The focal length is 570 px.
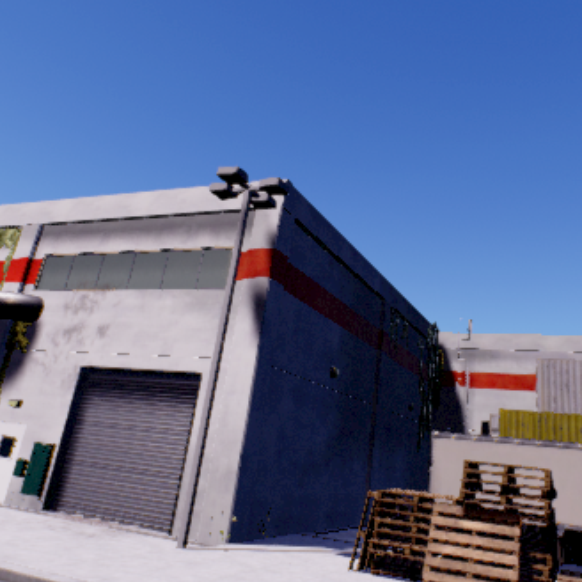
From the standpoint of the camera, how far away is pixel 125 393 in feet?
65.3

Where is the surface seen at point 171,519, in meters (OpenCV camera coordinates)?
(-3.36, 6.54, 17.68)

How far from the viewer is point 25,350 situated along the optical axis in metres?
22.2

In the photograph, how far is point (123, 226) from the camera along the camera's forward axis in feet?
72.2

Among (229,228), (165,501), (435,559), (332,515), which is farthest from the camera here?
(332,515)

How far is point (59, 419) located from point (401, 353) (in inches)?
681

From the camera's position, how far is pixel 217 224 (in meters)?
19.9

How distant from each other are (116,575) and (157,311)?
9.81 meters

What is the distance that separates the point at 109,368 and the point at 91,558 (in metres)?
8.15

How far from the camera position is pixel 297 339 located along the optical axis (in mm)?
20079

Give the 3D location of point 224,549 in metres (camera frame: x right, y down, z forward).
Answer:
(-1.58, 6.47, 15.32)

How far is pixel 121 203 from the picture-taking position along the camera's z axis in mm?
22089

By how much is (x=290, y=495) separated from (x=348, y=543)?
8.01 ft

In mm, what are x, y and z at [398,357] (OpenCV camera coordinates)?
(5838, 3487, 30303)

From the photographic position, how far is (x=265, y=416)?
18.2 metres

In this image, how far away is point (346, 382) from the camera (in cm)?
2400

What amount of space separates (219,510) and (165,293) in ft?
23.8

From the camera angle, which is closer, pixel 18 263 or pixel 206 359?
pixel 206 359

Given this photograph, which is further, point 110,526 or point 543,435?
point 543,435

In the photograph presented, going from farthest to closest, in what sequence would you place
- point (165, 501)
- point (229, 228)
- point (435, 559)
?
point (229, 228)
point (165, 501)
point (435, 559)

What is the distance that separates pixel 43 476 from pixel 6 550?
744cm

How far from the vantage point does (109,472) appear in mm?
19201

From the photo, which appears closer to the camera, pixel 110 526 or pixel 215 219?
pixel 110 526
